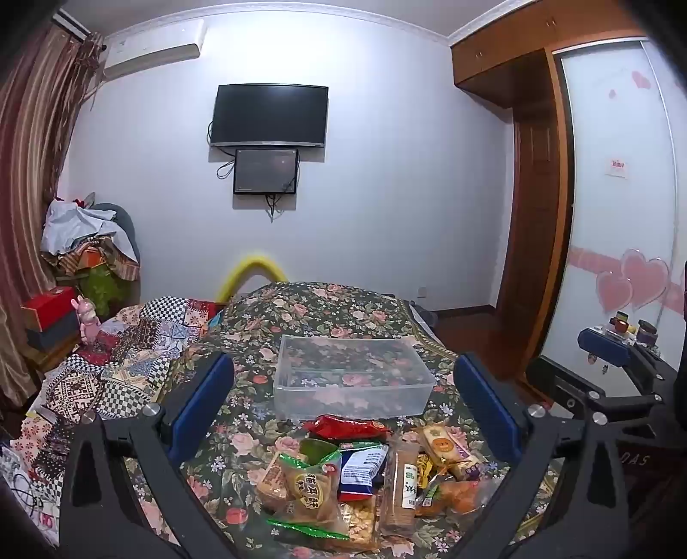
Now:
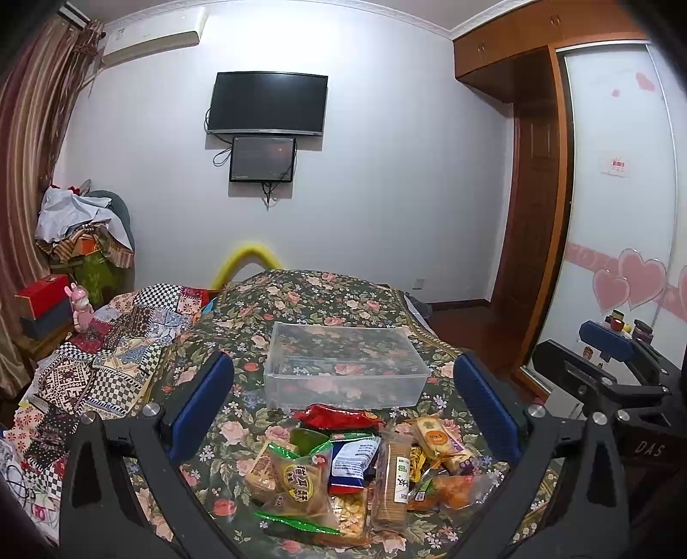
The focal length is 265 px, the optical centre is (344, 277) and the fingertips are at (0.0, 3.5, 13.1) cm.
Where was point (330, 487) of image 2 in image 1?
[340, 495]
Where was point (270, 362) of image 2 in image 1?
[278, 375]
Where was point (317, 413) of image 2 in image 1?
[326, 424]
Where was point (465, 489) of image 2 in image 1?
[471, 494]
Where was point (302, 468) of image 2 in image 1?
[312, 477]
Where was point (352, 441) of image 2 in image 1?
[360, 450]
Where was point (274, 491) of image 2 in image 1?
[285, 499]
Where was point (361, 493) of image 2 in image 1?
[370, 500]
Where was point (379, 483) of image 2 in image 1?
[387, 490]
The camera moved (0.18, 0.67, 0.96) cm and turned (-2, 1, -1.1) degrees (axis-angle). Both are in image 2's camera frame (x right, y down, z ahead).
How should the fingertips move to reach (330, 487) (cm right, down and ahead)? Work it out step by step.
Match in image 1: (340, 495)
Lens distortion: too large to triangulate
Depth by eye ~ 21.7 cm
Right of the camera ~ -1.4 cm
Down from the camera ~ 22.5 cm
Offset = (right, down, depth) - fingertips = (-1.4, 22.5, 21.7) - (0.0, 3.5, 13.1) = (-1.4, 19.0, 8.6) cm
If I closed now, would that point be between the fingertips? no
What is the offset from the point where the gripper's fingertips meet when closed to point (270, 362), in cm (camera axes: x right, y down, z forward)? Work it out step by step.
Match in image 1: (278, 375)
Lens distortion: small
With the camera's turn undone = (278, 375) rotated by (2, -1, 1.1) degrees = (272, 364)
Shift in x = 272 - 270 = 2 px, too small to triangulate
Depth by eye ~ 36.0 cm
Right of the camera ~ -10.7 cm
Down from the camera ~ 12.3 cm
Offset = (right, down, depth) - fingertips = (-10.7, 12.3, 36.0) - (0.0, 3.5, 13.1) = (-10.7, 8.8, 22.9) cm
If I closed now, would that point be between the fingertips? no
